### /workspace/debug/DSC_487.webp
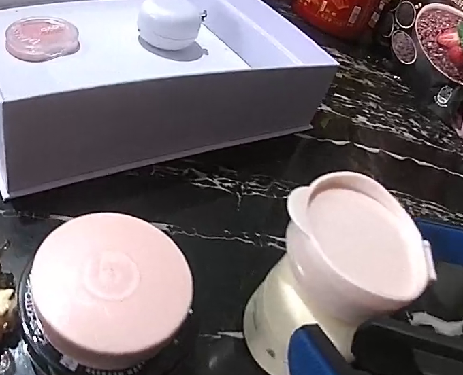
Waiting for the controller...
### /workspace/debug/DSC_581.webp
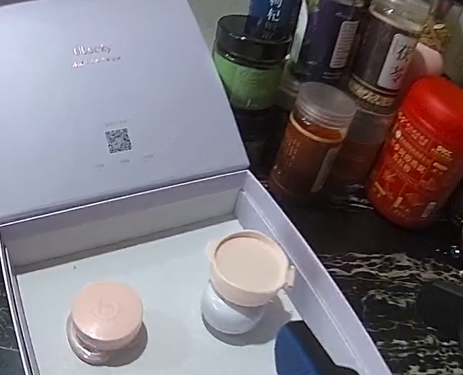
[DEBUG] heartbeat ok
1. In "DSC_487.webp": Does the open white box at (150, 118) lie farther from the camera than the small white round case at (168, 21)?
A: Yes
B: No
B
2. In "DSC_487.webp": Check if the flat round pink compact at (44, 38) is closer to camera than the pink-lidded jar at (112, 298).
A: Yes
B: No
B
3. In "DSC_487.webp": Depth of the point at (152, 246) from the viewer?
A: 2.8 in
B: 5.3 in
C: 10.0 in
B
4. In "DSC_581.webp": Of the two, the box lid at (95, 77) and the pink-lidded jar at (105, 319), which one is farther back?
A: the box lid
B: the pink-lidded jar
A
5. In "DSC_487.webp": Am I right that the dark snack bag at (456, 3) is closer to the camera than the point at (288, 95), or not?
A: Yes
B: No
B
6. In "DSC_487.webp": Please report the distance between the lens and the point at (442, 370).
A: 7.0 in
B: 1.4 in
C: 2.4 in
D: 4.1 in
D
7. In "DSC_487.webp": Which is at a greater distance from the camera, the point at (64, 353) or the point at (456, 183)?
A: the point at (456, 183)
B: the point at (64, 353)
A
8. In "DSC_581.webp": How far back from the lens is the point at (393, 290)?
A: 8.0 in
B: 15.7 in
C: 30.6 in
B
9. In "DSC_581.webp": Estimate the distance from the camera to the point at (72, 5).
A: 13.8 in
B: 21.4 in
A
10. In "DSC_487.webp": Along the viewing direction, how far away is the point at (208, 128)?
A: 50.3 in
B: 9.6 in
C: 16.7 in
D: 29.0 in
B
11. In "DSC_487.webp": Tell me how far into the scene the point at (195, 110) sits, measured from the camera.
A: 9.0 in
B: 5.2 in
A
